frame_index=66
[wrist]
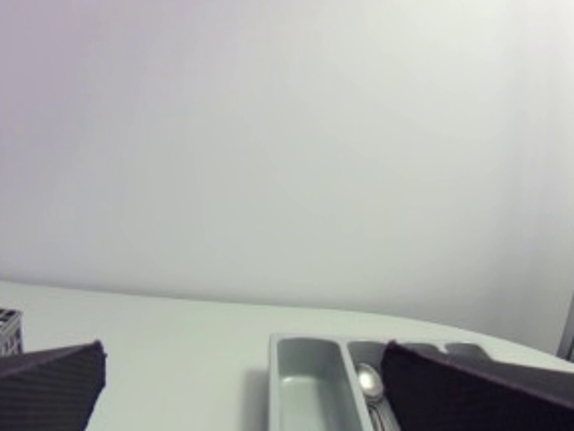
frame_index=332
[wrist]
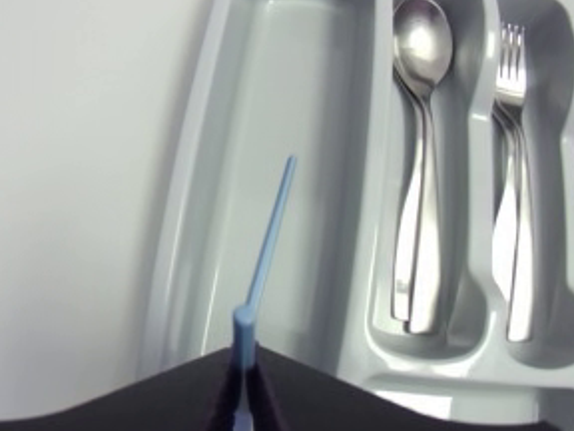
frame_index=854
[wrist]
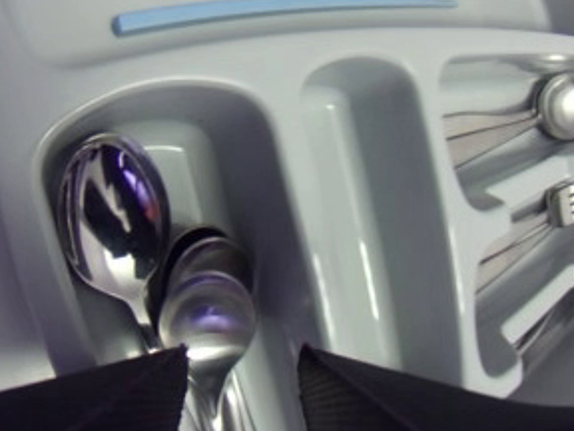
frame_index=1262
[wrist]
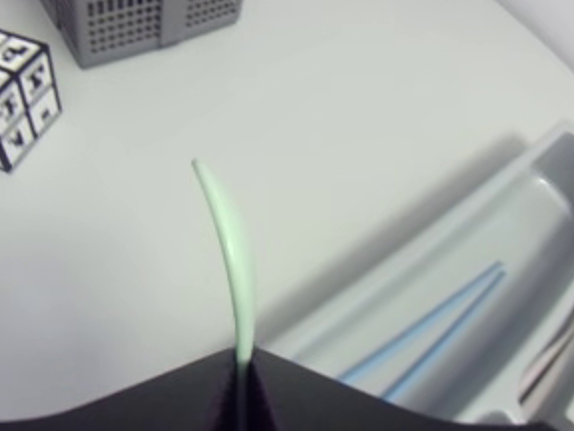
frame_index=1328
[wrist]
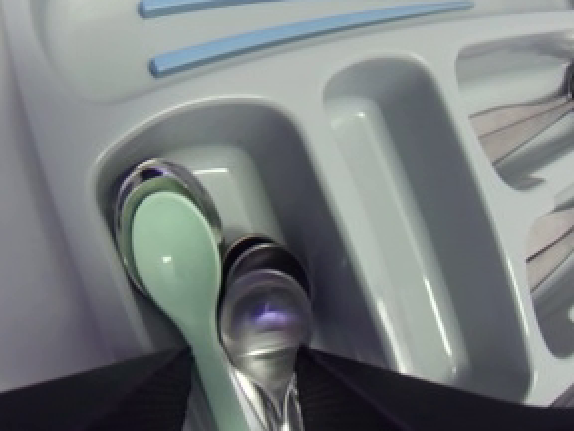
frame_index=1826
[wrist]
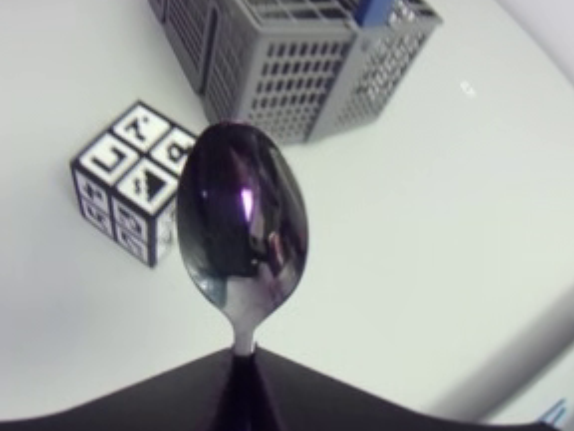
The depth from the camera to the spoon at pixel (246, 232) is 0.087 m.
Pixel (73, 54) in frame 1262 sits 0.305 m from the camera.
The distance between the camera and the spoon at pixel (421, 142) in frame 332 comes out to 0.251 m.
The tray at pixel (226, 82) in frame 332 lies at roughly 0.230 m from the camera.
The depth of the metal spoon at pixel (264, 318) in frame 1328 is 0.123 m.
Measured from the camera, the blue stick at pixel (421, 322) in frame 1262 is 0.258 m away.
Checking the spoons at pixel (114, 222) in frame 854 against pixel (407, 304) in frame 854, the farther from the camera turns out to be pixel (407, 304) in frame 854.
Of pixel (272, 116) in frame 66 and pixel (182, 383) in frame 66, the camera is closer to pixel (182, 383) in frame 66.
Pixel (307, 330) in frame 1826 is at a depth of 0.277 m.
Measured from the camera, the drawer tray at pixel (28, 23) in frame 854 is 0.112 m away.
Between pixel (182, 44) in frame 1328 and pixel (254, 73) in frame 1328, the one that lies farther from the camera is pixel (182, 44) in frame 1328.
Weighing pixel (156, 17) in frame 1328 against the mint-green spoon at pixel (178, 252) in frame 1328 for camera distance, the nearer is the mint-green spoon at pixel (178, 252) in frame 1328.
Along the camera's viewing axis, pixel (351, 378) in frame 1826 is 0.268 m out.
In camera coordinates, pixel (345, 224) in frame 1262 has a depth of 0.284 m.
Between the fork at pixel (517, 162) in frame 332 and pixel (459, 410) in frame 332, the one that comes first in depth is pixel (459, 410) in frame 332.
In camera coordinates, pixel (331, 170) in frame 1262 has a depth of 0.304 m.
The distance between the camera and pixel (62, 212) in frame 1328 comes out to 0.103 m.
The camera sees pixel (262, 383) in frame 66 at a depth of 0.524 m.
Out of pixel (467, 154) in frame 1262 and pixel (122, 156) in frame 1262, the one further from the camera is pixel (467, 154) in frame 1262.
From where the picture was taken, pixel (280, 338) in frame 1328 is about 0.126 m away.
